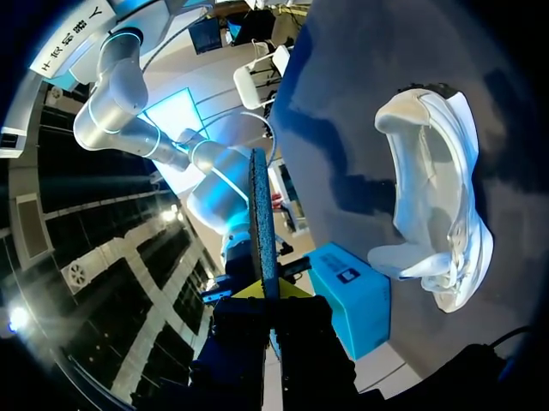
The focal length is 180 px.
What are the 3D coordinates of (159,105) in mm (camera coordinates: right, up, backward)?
(-1018, 937, -1199)

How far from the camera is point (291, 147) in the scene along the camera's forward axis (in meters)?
0.75

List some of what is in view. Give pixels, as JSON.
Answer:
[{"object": "shoe", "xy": [437, 213]}, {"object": "insole", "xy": [262, 223]}]

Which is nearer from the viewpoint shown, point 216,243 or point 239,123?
point 239,123

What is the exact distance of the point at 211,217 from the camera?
0.34 m

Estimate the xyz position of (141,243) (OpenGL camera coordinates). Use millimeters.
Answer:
(-3559, -925, -3930)

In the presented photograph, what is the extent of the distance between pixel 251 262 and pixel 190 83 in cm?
248.3

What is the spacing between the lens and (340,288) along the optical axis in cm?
42.0

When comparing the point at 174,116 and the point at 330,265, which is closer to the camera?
the point at 330,265

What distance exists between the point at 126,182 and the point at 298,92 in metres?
5.60

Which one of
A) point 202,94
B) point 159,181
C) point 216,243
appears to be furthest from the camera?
point 159,181

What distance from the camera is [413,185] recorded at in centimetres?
15.8

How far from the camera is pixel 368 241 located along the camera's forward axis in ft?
1.40

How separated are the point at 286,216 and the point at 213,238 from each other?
1.22 metres

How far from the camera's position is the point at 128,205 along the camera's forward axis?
12.580 ft

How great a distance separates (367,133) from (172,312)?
559.3 centimetres

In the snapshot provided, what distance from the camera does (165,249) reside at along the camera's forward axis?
478.3 centimetres

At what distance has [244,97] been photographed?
4.257 feet
